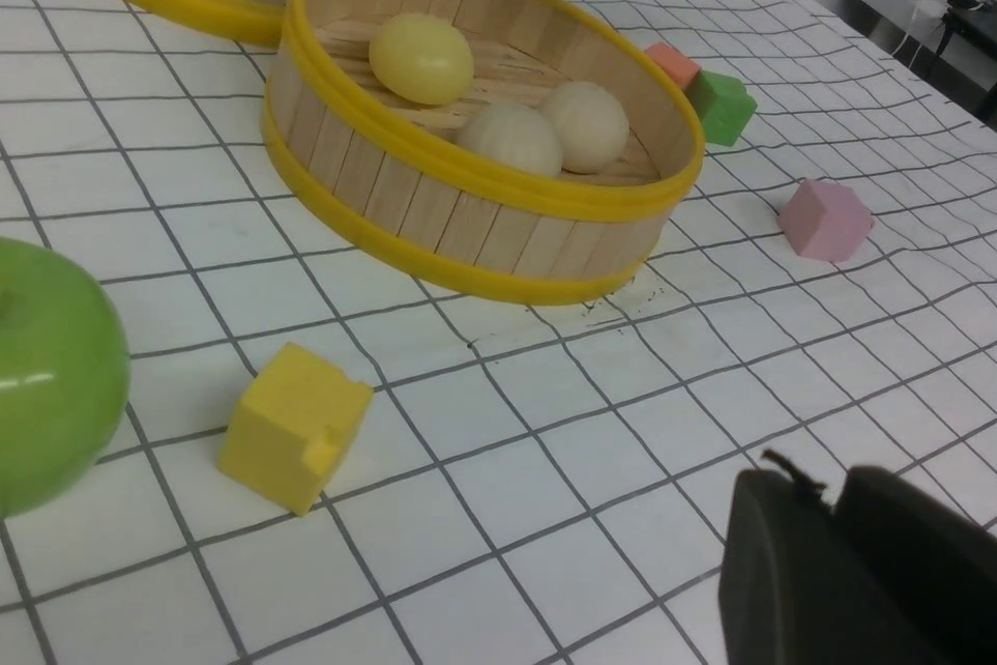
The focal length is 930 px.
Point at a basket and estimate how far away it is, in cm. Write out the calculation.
Pixel: (515, 236)
Edge pixels: (282, 40), (665, 221)
Span in the image = √((665 − 282)² + (221 − 40)²) = 424 px
True span ≈ 19.5 cm
Depth = focal length × true span / span in the image = 930 × 19.5 / 424 = 42.8 cm
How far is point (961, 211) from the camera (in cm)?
68.5
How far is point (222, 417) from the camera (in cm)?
32.8
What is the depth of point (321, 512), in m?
0.314
